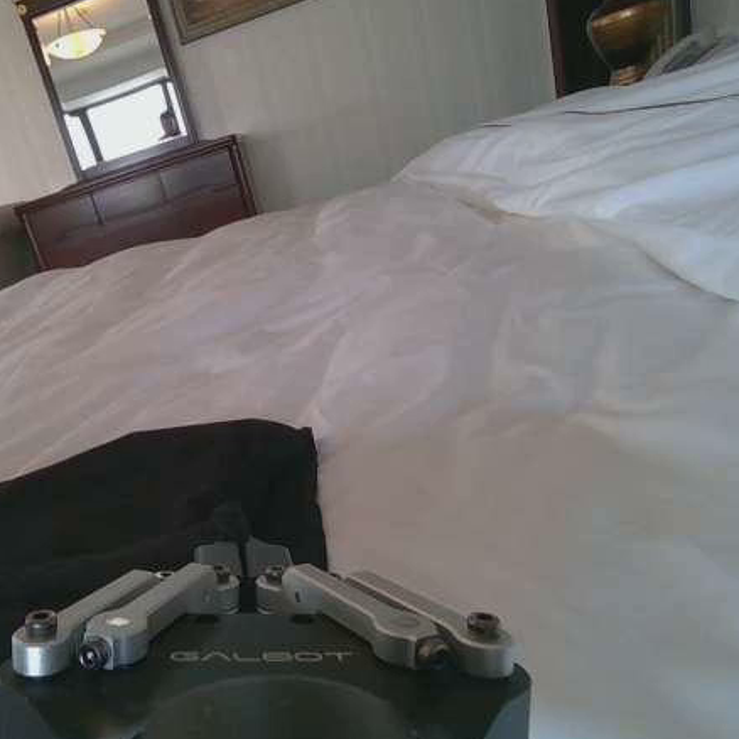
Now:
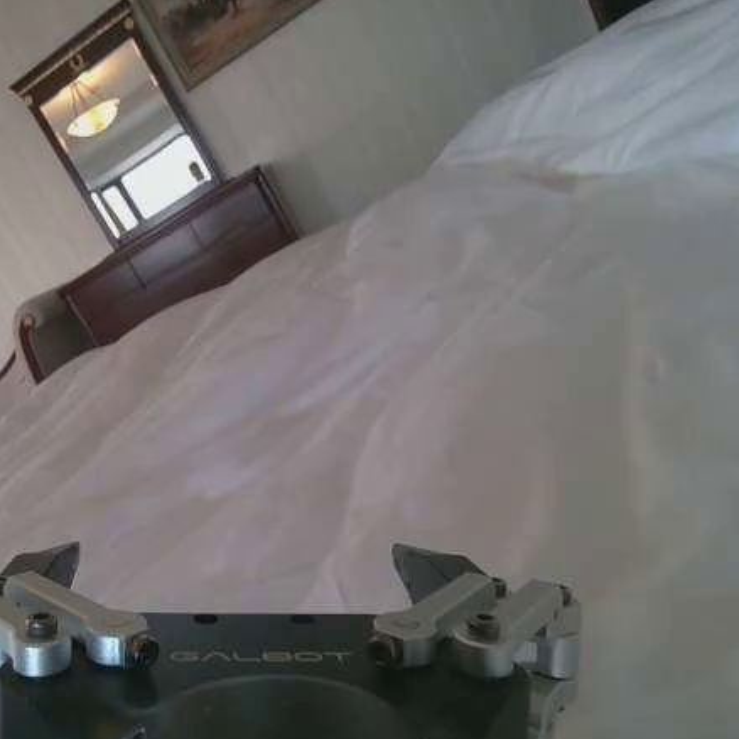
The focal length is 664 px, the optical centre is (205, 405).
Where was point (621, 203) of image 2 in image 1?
[528, 236]
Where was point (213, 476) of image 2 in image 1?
[217, 359]
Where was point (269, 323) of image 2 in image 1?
[251, 270]
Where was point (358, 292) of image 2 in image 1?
[329, 260]
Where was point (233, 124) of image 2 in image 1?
[218, 87]
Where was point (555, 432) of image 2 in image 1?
[456, 348]
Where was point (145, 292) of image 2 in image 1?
[101, 229]
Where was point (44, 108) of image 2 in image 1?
[36, 22]
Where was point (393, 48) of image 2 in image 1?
[379, 56]
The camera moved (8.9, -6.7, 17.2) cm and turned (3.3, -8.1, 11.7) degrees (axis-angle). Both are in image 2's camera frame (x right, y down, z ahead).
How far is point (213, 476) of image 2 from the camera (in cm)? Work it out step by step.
In image 1: (217, 359)
Lens distortion: small
Without the rotation = (217, 359) rotated by (-3.3, 8.1, -11.7) degrees = (305, 386)
Disparity in x = 305 - 213 = 92 px
Pixels from centre = 305 - 205 = 100 px
Depth = (focal length · move right - pixels from centre · move ahead) / disparity = (664 · 8.9 - 100 · 17.2) / 92 = (5909.6 - 1720) / 92 = 4189.6 / 92 = 45.5 cm
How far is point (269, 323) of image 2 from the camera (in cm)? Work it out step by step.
In image 1: (251, 270)
Lens distortion: small
Without the rotation = (251, 270) rotated by (-3.3, 8.1, -11.7) degrees = (320, 291)
Disparity in x = 320 - 269 = 51 px
Pixels from centre = 320 - 205 = 115 px
Depth = (focal length · move right - pixels from centre · move ahead) / disparity = (664 · 8.9 - 115 · 17.2) / 51 = (5909.6 - 1978) / 51 = 3931.6 / 51 = 77.1 cm
